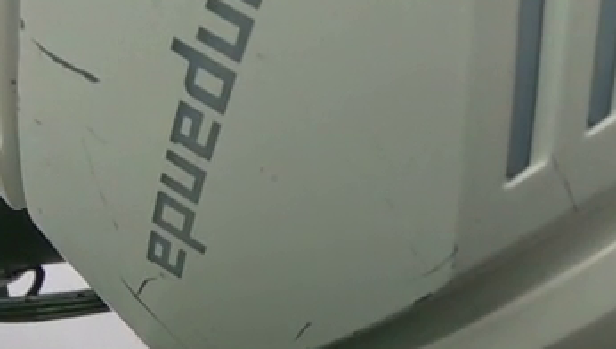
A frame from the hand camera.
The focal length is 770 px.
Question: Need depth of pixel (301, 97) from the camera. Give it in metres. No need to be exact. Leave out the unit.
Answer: 0.07

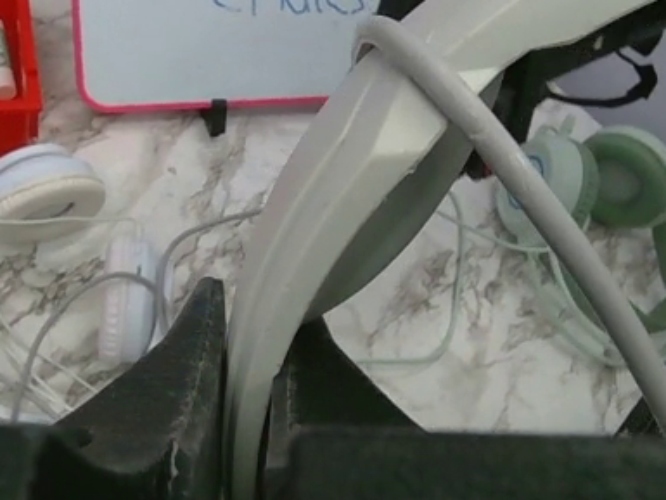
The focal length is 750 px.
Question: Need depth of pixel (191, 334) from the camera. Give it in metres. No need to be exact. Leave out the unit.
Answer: 0.11

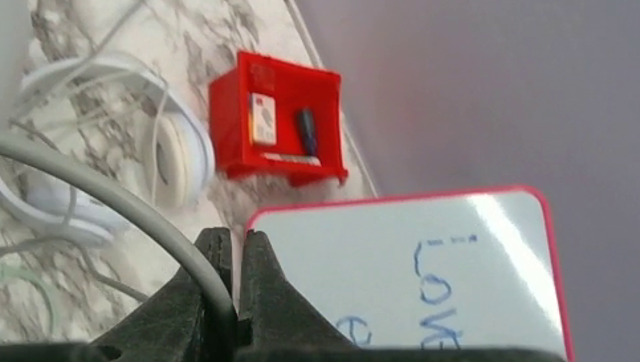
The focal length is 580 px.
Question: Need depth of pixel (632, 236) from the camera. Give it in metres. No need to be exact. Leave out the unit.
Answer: 0.61

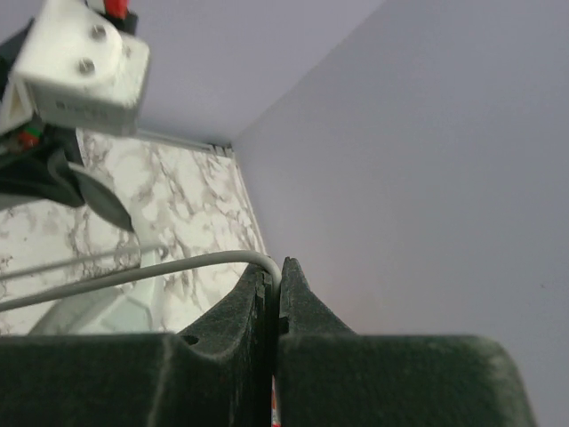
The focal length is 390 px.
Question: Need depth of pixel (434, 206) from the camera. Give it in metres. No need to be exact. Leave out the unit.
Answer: 0.65

